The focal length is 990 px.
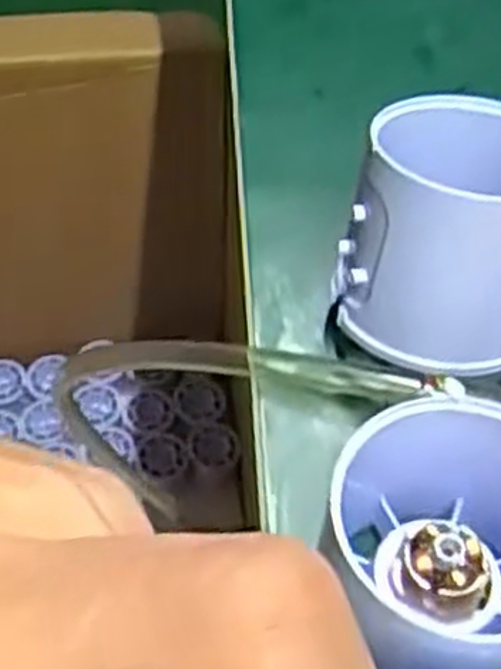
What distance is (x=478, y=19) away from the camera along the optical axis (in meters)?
0.36

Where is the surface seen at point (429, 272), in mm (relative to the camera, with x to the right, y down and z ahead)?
(43, -15, 249)

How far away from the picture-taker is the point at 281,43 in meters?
0.36

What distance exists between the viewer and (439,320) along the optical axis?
25.6 cm

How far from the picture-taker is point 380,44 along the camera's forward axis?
1.173 ft

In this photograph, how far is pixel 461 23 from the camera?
1.189 feet

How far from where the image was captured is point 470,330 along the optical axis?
0.26 m

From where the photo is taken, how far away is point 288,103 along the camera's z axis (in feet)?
1.12

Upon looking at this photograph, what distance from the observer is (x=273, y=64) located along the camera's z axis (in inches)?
13.78

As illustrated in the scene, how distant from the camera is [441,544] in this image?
8.23 inches

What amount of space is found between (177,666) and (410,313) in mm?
187

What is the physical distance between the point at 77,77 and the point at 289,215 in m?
0.55

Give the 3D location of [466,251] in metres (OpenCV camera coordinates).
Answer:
(0.051, -0.020, 0.243)

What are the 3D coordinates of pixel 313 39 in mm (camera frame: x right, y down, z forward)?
(22, -106, 358)
